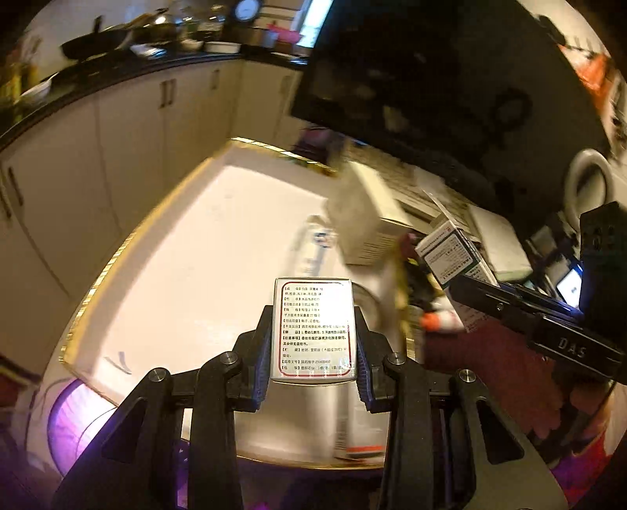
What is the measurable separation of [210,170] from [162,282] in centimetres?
14.5

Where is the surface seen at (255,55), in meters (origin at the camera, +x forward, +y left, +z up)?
(1.128, 0.357, 1.296)

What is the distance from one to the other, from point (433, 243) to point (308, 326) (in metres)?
0.122

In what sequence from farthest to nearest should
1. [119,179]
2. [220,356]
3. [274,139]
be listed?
[274,139], [119,179], [220,356]

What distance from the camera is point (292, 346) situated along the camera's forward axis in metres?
0.092

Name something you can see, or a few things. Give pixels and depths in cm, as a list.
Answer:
- tube box (314, 251): 23.0 cm
- white gold-edged tray (188, 271): 18.8 cm
- upright white box (365, 220): 23.4 cm

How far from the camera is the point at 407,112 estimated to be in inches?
13.38

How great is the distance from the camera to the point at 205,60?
81.1cm

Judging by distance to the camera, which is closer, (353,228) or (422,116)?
(353,228)

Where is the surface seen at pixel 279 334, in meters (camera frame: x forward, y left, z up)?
(0.095, 0.013, -0.032)

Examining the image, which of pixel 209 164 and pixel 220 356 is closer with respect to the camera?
pixel 220 356

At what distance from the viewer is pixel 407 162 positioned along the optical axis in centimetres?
41.9

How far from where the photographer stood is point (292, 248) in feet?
0.807

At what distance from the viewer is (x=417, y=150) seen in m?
0.395

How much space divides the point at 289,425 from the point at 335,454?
4.3 cm

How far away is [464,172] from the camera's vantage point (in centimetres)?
40.5

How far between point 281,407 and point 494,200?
23.04 inches

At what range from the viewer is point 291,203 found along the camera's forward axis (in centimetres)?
29.3
